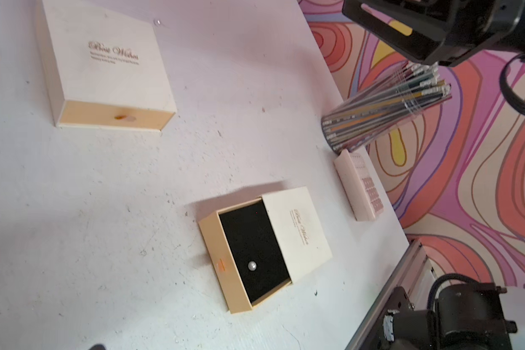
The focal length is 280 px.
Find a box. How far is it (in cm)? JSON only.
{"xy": [102, 60], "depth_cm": 22.5}
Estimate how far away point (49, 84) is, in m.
0.22
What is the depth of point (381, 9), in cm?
19.8
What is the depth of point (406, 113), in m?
0.44
